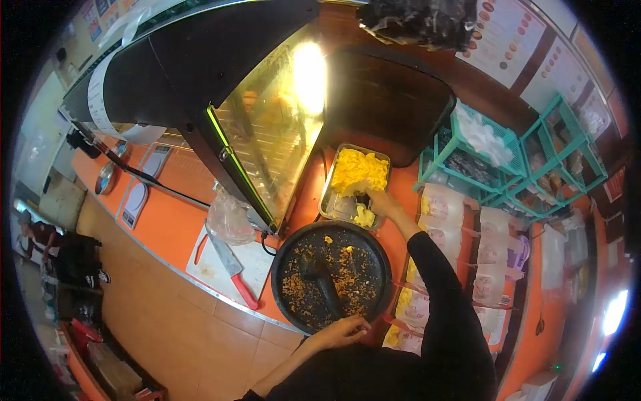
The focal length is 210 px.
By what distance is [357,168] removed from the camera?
0.701 metres

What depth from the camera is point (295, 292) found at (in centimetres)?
56.2

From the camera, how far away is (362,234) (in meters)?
0.624

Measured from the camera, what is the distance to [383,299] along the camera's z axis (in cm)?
55.2

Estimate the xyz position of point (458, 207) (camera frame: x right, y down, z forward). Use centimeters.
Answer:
(50.5, -0.2, 65.7)

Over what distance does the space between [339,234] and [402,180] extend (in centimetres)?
37.3

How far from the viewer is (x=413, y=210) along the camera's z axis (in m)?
0.708

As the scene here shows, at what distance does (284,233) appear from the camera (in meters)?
0.628

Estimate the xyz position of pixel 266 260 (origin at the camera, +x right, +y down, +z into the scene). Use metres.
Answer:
(-0.184, 0.166, 0.620)

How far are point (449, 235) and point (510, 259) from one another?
354mm

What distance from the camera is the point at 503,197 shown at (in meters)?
0.565

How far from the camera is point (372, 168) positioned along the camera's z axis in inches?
27.69

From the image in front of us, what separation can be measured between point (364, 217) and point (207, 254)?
1.832 ft

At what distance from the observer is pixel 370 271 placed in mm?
592

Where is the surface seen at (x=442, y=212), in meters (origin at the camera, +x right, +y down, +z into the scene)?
(0.433, 0.018, 0.664)

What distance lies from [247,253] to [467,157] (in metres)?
0.780
